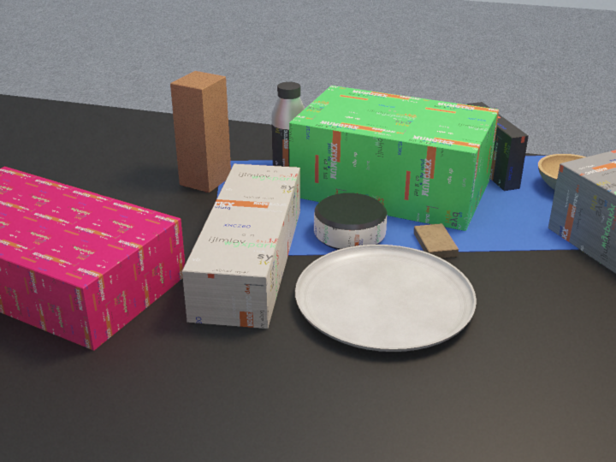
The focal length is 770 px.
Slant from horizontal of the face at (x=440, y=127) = 0°
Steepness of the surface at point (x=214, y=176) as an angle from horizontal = 90°
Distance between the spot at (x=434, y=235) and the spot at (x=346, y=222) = 4.2 inches
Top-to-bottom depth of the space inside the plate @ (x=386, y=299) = 0.4 inches
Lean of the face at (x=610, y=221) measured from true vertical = 0°
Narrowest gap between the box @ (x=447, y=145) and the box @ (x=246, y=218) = 1.3 inches
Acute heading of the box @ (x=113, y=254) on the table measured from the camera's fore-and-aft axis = 61°
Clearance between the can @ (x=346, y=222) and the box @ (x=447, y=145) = 0.6 inches
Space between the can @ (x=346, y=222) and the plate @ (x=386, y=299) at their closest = 0.2 inches
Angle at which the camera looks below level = 31°
